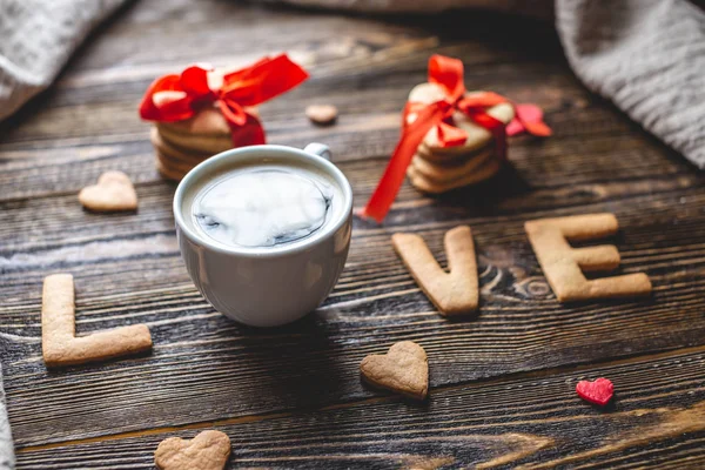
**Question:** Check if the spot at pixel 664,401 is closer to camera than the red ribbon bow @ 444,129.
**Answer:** Yes

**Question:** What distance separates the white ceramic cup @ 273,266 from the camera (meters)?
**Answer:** Close to 0.480 m.

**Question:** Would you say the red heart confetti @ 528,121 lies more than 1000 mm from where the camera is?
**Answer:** No

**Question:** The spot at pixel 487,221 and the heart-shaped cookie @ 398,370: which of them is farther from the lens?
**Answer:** The spot at pixel 487,221 is farther.

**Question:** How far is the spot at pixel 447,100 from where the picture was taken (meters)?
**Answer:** I'd say 0.616 m.

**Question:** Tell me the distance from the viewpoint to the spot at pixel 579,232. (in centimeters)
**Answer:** Approximately 59.1 cm.

